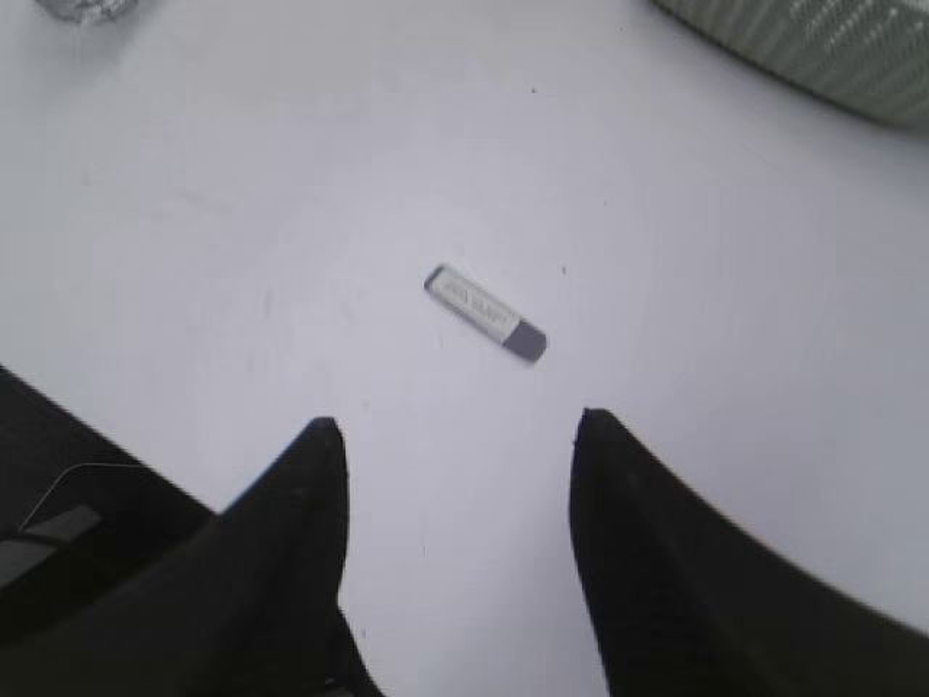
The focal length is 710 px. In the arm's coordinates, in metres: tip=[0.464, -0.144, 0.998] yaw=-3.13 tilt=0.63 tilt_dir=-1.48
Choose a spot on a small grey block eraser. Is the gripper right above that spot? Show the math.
Small grey block eraser: at (486, 311)
Spot straight below the gripper: (477, 470)
Error right in the picture ≈ 0.006 m
Error up in the picture ≈ 0.073 m
Picture right, in the arm's axes = (cos(yaw), sin(yaw)) = (cos(-3.13), sin(-3.13)) = (-1.000, -0.012)
Picture up, in the arm's axes = (-sin(yaw), cos(yaw)) = (0.012, -1.000)
Move = error right · picture right + error up · picture up = 0.006 · (-1.000, -0.012) + 0.073 · (0.012, -1.000) = (-0.005, -0.073) m
Target = tip + move = (0.464, -0.144) + (-0.005, -0.073) = (0.459, -0.217) m
Length of the move = √((-0.005)² + (-0.073)²) = 0.073 m
Lined up (within 0.02 m)? 0.073 ≥ 0.02, so no
